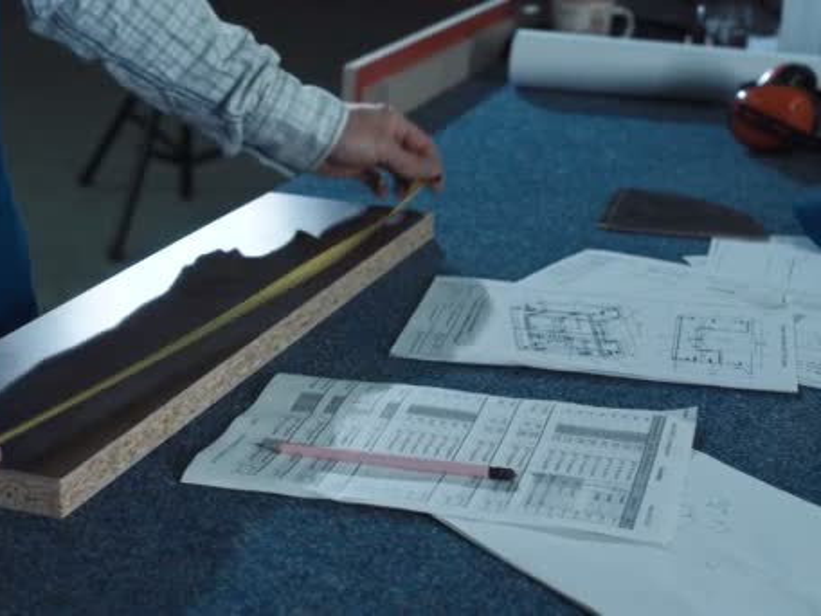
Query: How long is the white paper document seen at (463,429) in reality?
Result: 0.30 m
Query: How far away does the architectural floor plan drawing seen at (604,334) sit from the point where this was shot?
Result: 1.48 m
